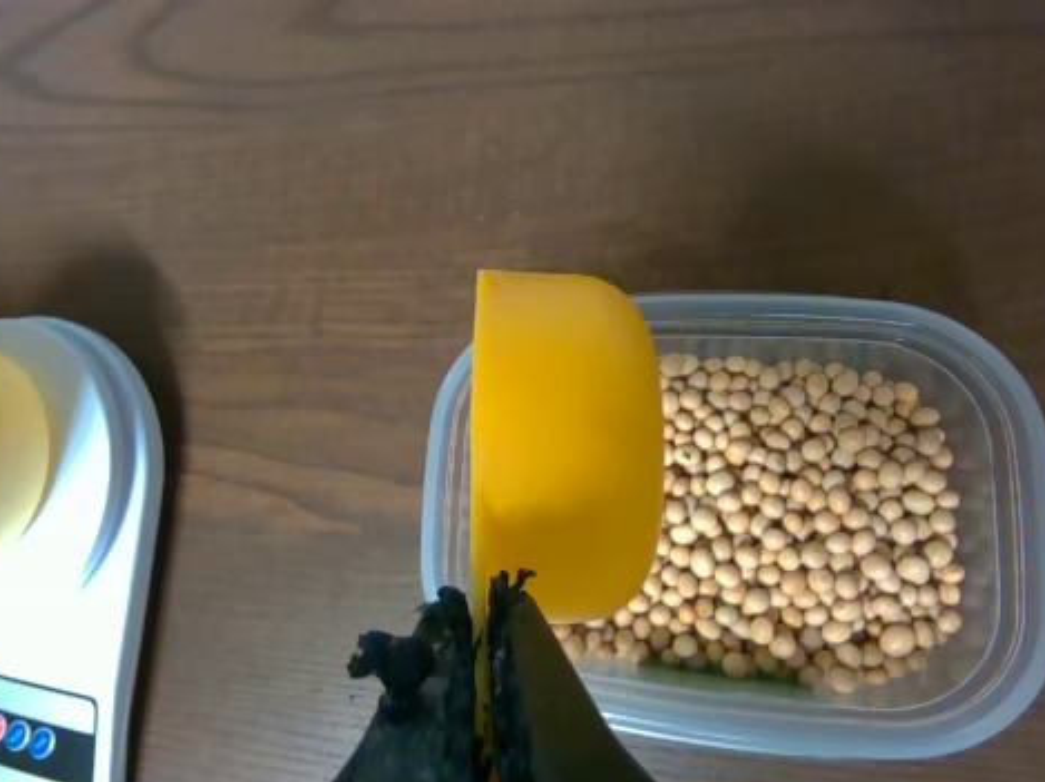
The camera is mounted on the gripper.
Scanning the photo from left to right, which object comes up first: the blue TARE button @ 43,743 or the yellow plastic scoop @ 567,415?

the blue TARE button

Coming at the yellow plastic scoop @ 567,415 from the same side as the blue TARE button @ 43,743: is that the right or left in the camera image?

left

